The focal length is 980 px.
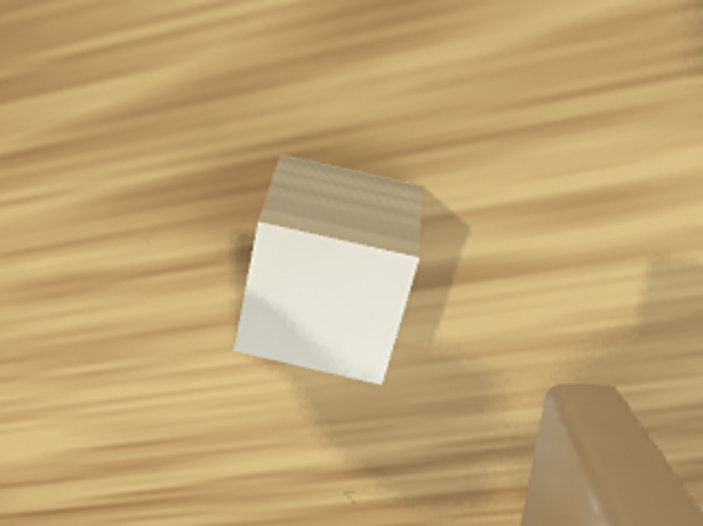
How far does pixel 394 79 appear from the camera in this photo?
6.25 inches

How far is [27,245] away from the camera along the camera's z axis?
18.0 cm

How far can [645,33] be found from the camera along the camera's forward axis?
152 millimetres

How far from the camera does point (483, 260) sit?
174mm

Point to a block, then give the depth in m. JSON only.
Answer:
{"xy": [330, 269], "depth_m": 0.149}

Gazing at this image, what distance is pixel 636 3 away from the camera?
15.0 centimetres

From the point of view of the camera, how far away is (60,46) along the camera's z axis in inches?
6.28

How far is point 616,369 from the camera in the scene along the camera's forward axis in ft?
0.603

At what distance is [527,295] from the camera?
0.177m
